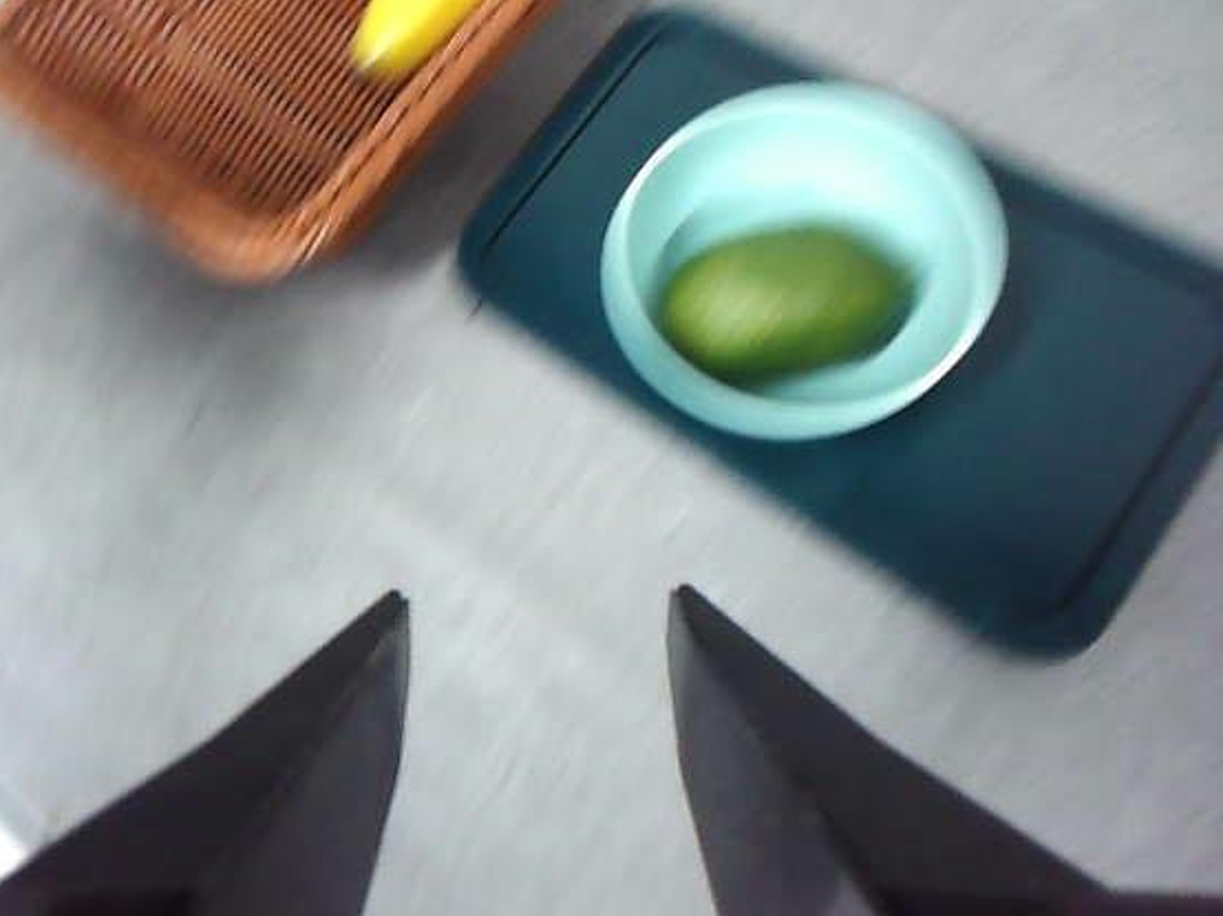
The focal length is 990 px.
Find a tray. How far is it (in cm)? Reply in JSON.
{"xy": [1091, 453], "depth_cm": 33.8}
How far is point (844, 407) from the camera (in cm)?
30.4
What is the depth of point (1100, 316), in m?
0.352
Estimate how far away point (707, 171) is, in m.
0.352
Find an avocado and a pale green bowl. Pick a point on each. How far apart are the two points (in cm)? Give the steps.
Avocado: pixel (782, 301), depth ≈ 32.0 cm
Pale green bowl: pixel (804, 133), depth ≈ 34.4 cm
Difference across the image ≈ 6.1 cm
Depth difference = 34.4 - 32.0 = 2.4 cm
Total distance = sqrt(difference across the image^2 + depth difference^2) = sqrt(6.1^2 + 2.4^2) = 6.6 cm
